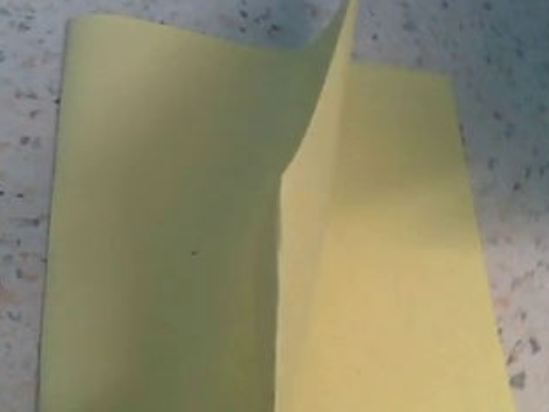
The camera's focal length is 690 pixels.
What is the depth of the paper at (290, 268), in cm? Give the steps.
Actual size ≈ 9.4 cm
Edge pixels: (47, 281), (481, 258)
Apparent size = √((481 − 47)² + (281 − 258)²) = 435 px
Distance = focal length × actual size / apparent size = 690 × 9.4 / 435 = 14.9 cm
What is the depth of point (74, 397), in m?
0.122
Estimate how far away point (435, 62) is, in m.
0.176
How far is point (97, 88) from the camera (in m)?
0.148
